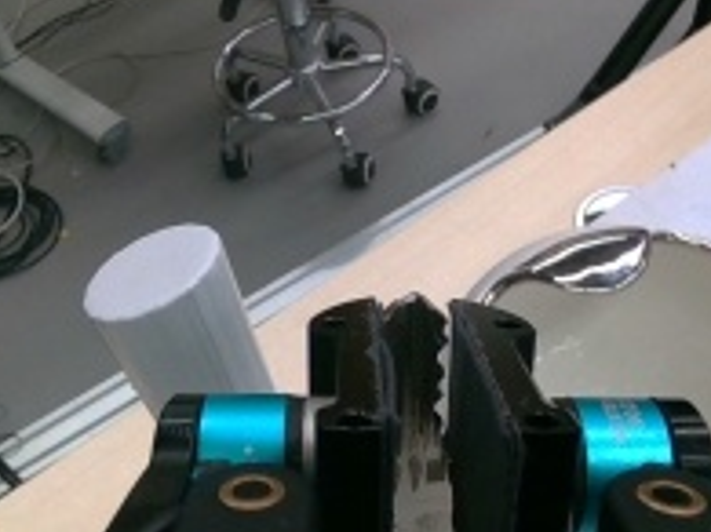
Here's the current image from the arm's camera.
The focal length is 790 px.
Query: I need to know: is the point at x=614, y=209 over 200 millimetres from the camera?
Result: Yes
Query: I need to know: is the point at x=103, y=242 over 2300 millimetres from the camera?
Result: No
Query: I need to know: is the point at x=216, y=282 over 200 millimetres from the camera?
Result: No
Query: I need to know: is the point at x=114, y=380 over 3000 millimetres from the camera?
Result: No
